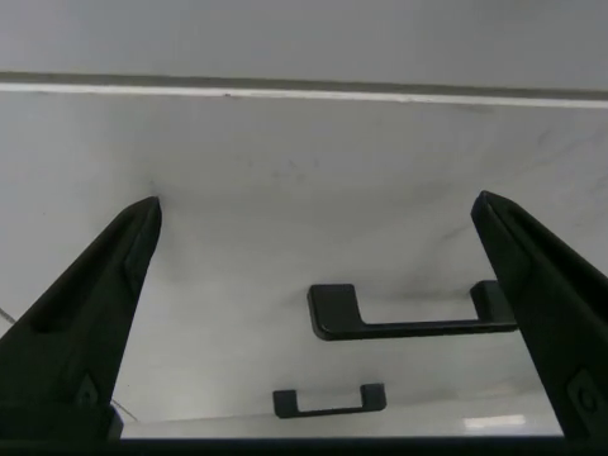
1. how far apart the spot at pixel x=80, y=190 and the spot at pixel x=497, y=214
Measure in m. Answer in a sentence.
distance from the spot at pixel x=80, y=190 to the spot at pixel x=497, y=214 is roughly 0.120 meters
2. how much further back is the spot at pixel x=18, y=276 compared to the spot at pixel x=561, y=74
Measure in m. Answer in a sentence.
In this image, the spot at pixel x=18, y=276 is behind the spot at pixel x=561, y=74 by roughly 0.048 meters.
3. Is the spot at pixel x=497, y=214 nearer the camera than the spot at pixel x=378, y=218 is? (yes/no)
yes
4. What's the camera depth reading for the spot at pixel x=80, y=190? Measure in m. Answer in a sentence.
The range from the camera to the spot at pixel x=80, y=190 is 0.118 meters.
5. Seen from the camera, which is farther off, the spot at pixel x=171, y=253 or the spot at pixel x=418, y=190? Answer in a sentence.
Of the two, the spot at pixel x=171, y=253 and the spot at pixel x=418, y=190, the farther is the spot at pixel x=171, y=253.
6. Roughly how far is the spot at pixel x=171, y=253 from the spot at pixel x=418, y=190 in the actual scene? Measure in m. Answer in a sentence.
The estimated distance from the spot at pixel x=418, y=190 to the spot at pixel x=171, y=253 is 0.091 meters.
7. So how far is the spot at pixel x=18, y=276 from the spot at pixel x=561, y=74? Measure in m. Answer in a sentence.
In the real scene, the spot at pixel x=18, y=276 and the spot at pixel x=561, y=74 are separated by 0.187 meters, point to point.
